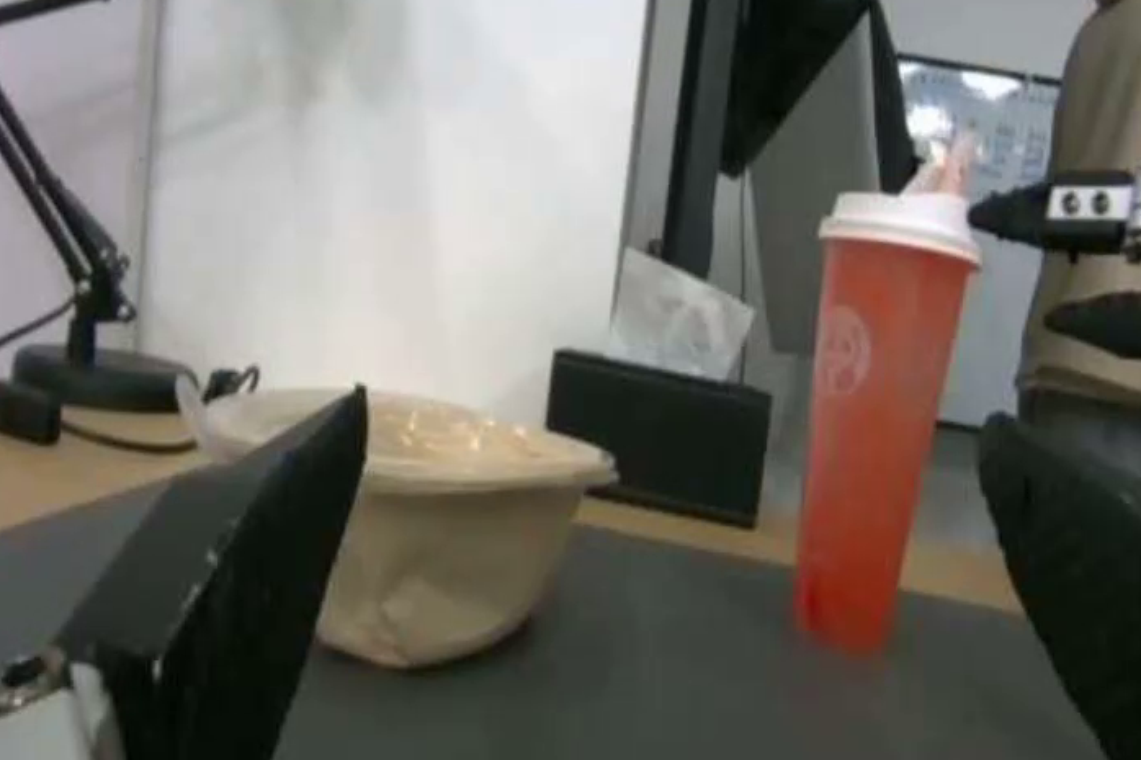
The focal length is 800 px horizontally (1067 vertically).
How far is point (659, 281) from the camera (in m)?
0.741
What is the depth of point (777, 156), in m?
2.017
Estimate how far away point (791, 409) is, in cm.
280.1
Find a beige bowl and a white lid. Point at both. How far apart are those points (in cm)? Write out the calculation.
Beige bowl: at (460, 525), depth ≈ 29.5 cm
White lid: at (917, 219), depth ≈ 41.1 cm
Difference in the image plane ≈ 24.2 cm
Depth difference = 41.1 − 29.5 = 11.6 cm
Distance = √(difference in the image plane² + depth difference²) = √(24.2² + 11.6²) = 26.8 cm
